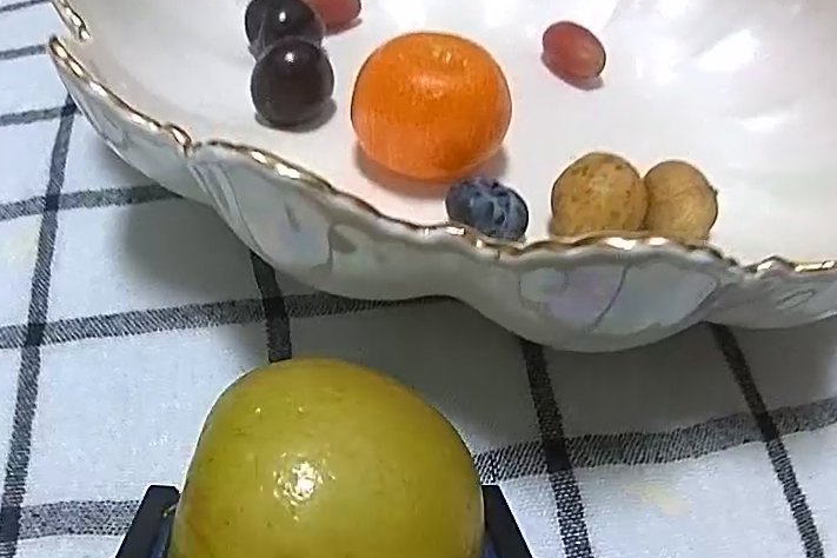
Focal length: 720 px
Question: What depth would a depth sensor at the camera report for the mandarin at 431,105, in m?
Answer: about 0.181 m

Question: Looking at the mandarin at 431,105, how wide is it, in m?
Answer: about 0.044 m

Question: So which is further, the green fruit at 326,519 or the white scalloped bowl at 751,62?
Answer: the white scalloped bowl

